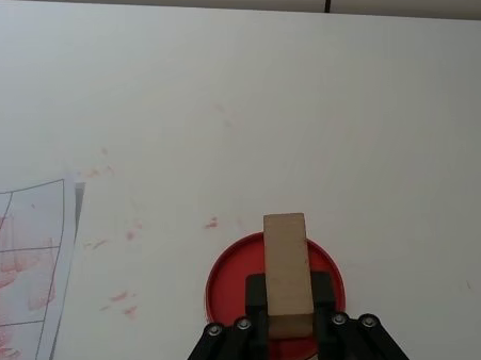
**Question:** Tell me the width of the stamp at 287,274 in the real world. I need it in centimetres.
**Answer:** around 1.7 cm

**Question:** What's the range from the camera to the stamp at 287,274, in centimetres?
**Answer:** around 16.4 cm

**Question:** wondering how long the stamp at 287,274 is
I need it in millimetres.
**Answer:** around 49 mm

